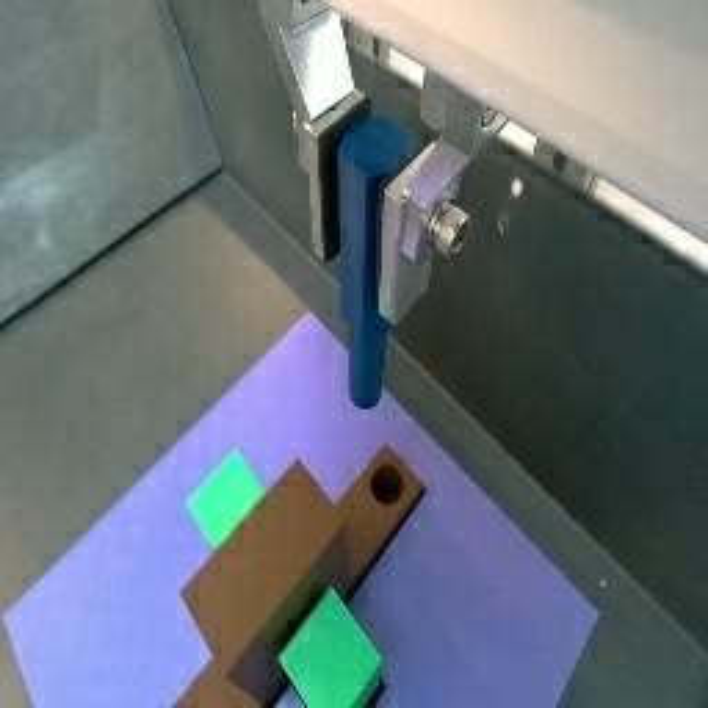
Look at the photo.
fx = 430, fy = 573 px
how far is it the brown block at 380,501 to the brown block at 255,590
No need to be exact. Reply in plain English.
I get 0.12 m.
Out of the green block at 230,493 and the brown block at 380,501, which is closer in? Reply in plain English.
The closer one is the green block.
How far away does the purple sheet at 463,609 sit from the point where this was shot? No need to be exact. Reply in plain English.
The purple sheet at 463,609 sits about 0.23 m away.
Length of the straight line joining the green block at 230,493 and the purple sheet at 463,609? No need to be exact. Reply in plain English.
The distance is about 0.13 m.
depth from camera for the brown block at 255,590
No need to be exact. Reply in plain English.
About 0.16 m from the camera.
